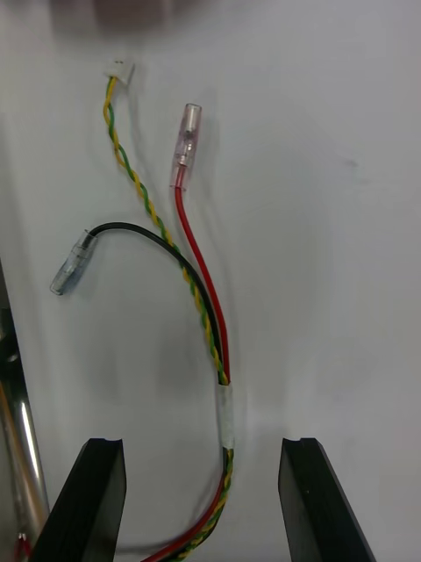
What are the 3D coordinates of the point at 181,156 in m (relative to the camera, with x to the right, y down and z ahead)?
(-0.006, -0.037, 0.103)

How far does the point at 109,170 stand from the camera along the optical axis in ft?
0.34

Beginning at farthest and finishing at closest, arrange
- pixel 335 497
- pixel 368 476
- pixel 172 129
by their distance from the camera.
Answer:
pixel 368 476 > pixel 172 129 > pixel 335 497

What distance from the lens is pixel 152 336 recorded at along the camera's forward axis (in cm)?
11.6

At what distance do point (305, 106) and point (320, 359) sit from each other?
3.07 inches

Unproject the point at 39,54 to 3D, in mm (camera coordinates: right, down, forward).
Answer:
(-47, -65, 99)

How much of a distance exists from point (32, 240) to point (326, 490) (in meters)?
0.11

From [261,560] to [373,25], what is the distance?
0.18 meters

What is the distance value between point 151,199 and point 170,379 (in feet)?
0.20

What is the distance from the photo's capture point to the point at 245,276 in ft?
0.36

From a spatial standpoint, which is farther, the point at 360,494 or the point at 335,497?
the point at 360,494

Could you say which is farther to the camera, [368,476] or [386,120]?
[368,476]

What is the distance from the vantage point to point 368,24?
0.305 ft

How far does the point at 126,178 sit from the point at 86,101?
2.5 centimetres

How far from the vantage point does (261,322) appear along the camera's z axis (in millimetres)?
112

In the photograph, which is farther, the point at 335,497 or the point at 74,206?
the point at 74,206

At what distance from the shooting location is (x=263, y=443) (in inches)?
4.80

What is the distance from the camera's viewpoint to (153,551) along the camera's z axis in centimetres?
13.5

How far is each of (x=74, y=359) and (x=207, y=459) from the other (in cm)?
6.0

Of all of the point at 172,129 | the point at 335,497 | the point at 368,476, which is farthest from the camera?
the point at 368,476

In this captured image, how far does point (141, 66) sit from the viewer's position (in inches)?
3.87

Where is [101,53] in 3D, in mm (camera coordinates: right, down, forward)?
(-29, -65, 98)

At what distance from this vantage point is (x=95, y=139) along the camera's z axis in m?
0.10
